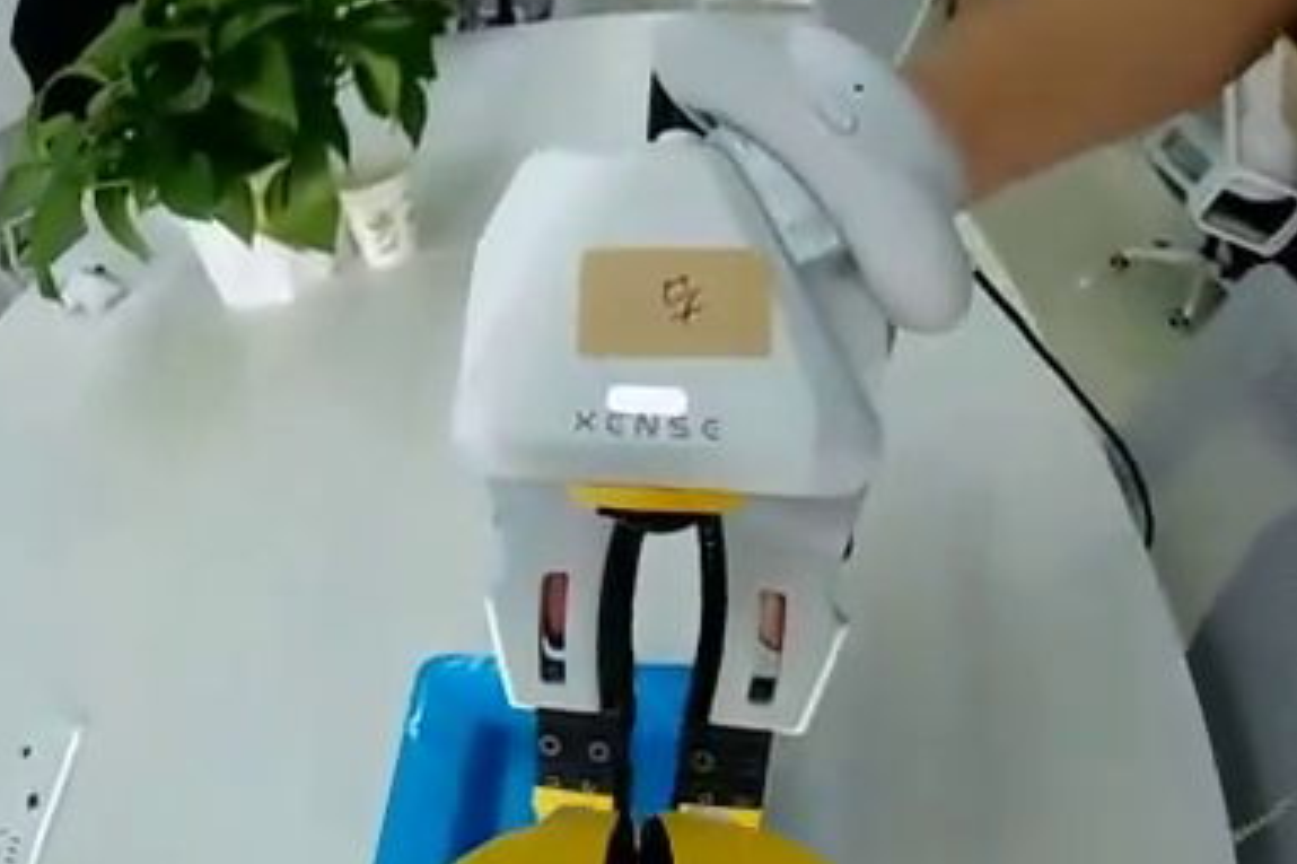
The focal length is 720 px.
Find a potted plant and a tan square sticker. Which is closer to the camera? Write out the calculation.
Potted plant: at (248, 99), depth ≈ 34.1 cm
Tan square sticker: at (662, 299), depth ≈ 9.0 cm
Compare the depths: 9.0 < 34.1
Closer to the camera: tan square sticker
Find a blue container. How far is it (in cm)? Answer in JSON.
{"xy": [465, 767], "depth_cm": 26.9}
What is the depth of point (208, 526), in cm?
37.8
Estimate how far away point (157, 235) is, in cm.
73.2
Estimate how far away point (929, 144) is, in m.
0.089
